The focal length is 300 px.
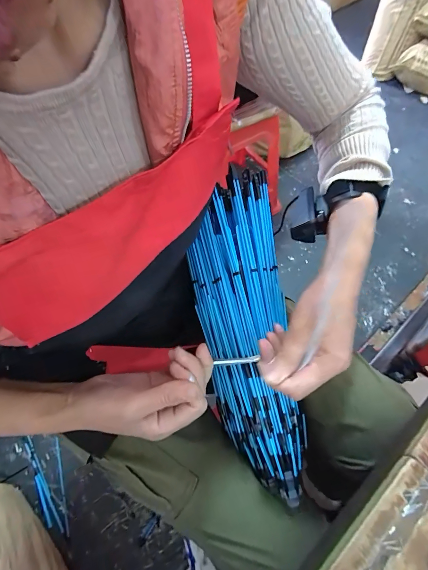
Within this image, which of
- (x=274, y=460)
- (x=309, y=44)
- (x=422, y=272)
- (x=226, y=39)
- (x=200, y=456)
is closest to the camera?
(x=226, y=39)

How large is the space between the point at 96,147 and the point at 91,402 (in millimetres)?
206

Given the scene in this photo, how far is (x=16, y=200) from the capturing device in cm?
15.9

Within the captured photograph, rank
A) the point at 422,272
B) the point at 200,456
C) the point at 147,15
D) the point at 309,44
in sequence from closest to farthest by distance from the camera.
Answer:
1. the point at 147,15
2. the point at 309,44
3. the point at 200,456
4. the point at 422,272

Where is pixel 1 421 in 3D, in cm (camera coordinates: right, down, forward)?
(-18.7, 12.0, 26.3)

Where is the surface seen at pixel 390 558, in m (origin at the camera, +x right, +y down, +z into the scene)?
(0.131, 0.204, 0.224)

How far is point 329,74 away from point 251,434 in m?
0.382

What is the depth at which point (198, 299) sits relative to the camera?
368 mm

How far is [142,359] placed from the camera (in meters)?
0.388

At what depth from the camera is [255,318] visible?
32.1 centimetres

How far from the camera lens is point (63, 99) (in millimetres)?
147

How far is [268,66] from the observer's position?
10.63 inches

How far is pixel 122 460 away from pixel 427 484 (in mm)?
311

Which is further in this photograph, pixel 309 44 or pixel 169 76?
pixel 309 44

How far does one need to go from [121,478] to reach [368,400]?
309 mm

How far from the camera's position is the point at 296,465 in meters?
0.313

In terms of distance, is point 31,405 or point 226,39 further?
point 31,405

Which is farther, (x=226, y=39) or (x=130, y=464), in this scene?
(x=130, y=464)

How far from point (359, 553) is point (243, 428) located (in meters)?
0.144

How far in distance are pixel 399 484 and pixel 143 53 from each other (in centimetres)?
35.0

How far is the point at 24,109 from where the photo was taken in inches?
5.61

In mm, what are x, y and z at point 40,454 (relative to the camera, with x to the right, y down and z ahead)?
(-562, 550, 974)

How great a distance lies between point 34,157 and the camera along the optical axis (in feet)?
0.553
